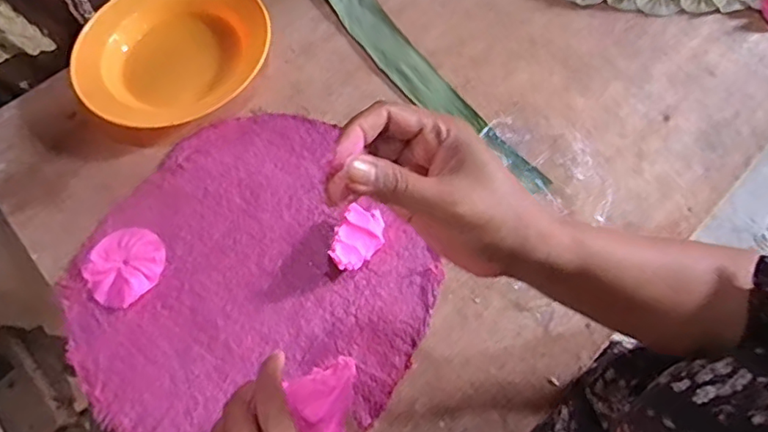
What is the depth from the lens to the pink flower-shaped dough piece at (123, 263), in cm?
55.4
